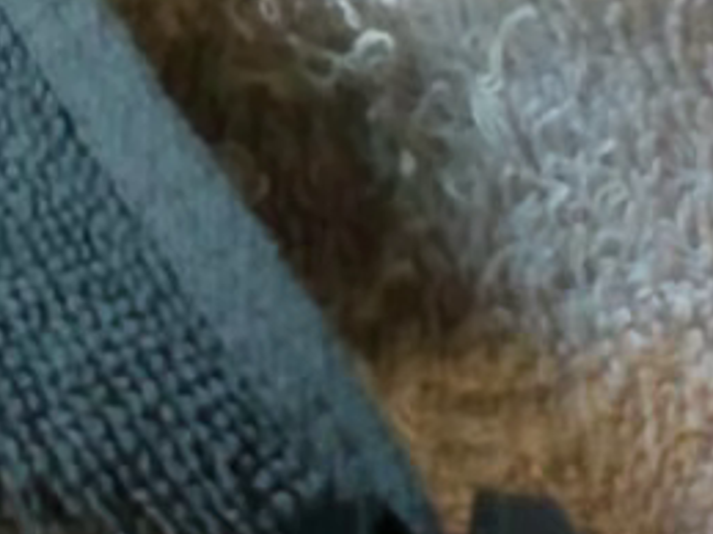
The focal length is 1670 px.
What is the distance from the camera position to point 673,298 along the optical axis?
13.0 centimetres

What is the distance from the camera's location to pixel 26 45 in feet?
0.429

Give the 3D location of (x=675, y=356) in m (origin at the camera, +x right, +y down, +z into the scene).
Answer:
(0.025, 0.007, 0.131)

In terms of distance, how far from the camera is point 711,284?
129mm

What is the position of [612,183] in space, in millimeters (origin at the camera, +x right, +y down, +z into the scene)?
(20, -6, 128)

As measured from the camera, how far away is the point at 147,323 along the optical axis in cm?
12.9

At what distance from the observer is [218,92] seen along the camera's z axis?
0.133 m

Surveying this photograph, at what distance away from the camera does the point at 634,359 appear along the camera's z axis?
131 millimetres

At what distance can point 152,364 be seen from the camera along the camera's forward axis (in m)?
0.129

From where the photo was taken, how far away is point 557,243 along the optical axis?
0.131 m

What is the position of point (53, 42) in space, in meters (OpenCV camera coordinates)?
(-0.024, -0.018, 0.130)

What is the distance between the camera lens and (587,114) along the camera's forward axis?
12.8 cm
